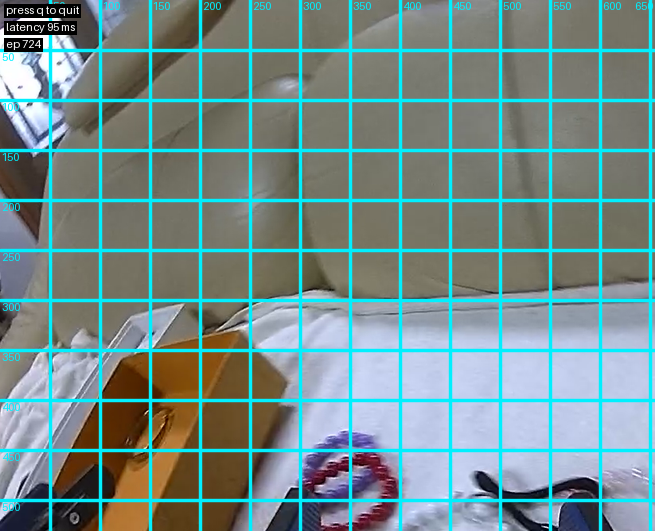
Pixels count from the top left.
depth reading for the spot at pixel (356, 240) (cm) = 44.0
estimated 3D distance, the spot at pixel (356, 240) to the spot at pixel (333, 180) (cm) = 6.4
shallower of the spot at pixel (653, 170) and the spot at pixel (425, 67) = spot at pixel (653, 170)
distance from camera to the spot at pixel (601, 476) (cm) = 19.3
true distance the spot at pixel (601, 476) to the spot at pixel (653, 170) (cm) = 19.6
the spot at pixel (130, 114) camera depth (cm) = 79.5
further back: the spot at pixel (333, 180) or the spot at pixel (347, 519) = spot at pixel (333, 180)
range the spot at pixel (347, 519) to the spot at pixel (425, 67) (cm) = 33.9
